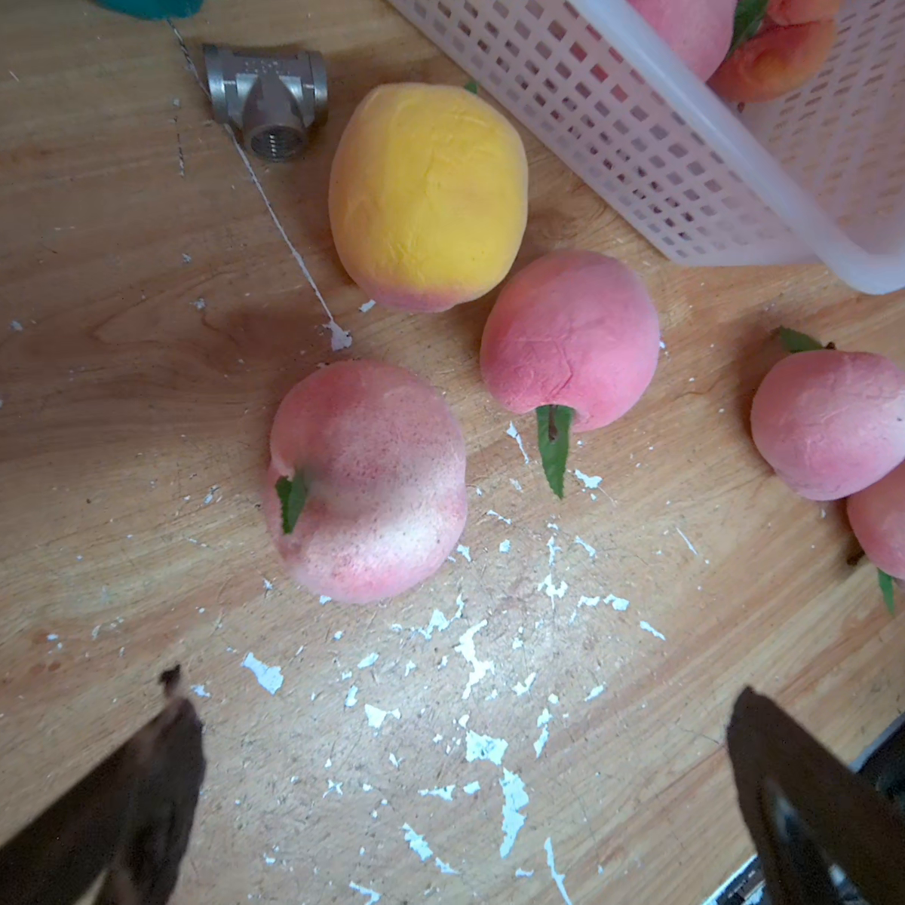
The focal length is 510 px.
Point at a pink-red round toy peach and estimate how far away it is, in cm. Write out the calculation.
Pixel: (363, 507)
Endpoints: (269, 481), (464, 481)
Size in pixels = 464 − 269 = 195 px
Actual size ≈ 6.5 cm
Distance = focal length × actual size ÷ size in pixels = 510 × 6.5 ÷ 195 = 17.0 cm
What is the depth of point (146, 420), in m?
0.20
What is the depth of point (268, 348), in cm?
22.0
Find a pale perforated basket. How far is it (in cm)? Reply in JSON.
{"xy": [830, 174], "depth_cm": 24.9}
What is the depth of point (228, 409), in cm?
21.4
